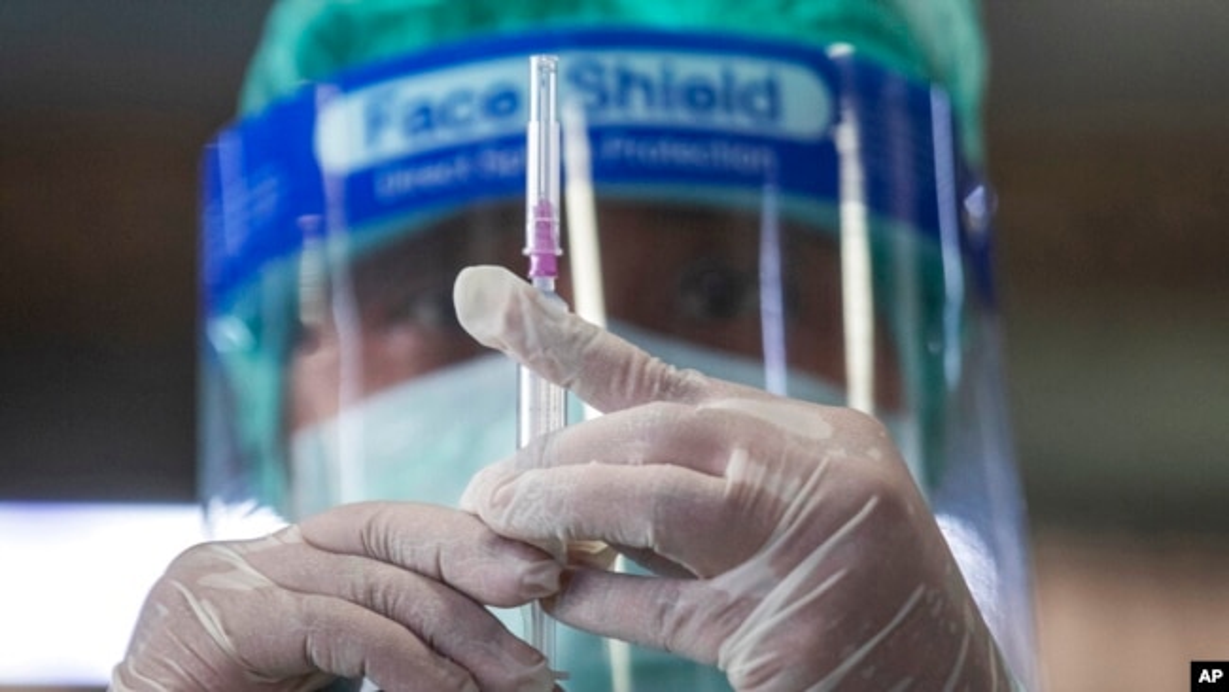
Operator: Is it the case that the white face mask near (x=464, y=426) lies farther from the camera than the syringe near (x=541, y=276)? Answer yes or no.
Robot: yes
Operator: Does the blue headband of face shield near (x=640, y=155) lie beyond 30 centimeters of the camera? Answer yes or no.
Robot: yes
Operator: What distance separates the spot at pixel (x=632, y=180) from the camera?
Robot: about 63.2 centimeters
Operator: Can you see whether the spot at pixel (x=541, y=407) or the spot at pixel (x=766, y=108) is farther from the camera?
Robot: the spot at pixel (x=766, y=108)
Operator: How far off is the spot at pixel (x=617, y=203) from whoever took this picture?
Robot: about 63.6 centimeters
